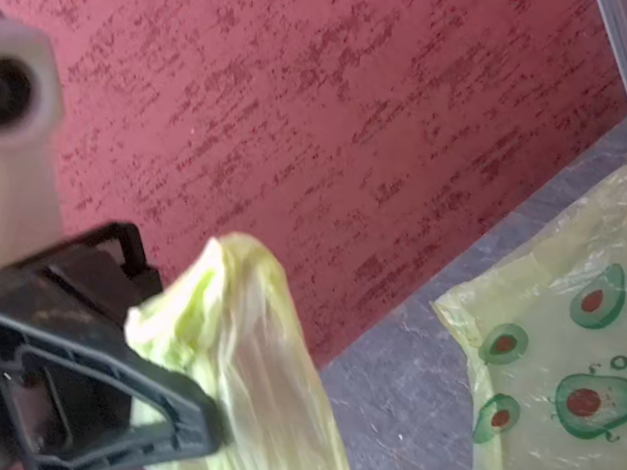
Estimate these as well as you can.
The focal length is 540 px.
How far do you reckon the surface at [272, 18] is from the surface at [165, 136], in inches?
6.5

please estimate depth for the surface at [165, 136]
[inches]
23.1

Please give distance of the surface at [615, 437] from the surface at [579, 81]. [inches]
17.2

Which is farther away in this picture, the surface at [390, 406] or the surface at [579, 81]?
surface at [579, 81]

